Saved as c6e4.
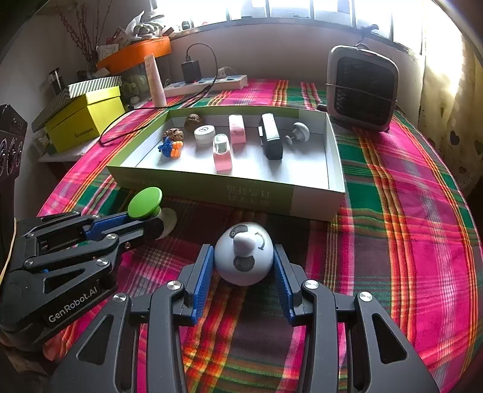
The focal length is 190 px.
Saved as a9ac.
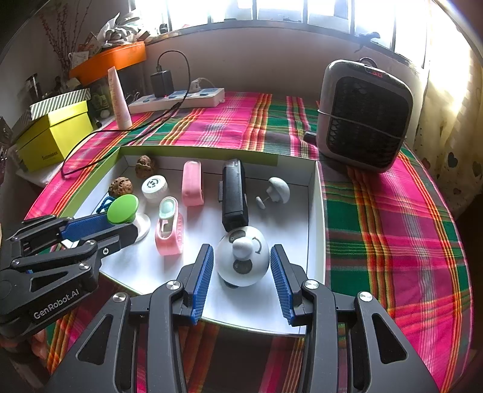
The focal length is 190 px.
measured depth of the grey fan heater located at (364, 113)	6.0 inches
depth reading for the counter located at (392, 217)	6.2 inches
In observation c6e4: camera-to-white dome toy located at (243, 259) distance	4.2 inches
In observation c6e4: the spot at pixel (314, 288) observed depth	2.9 inches
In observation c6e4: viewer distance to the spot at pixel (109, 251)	3.4 inches
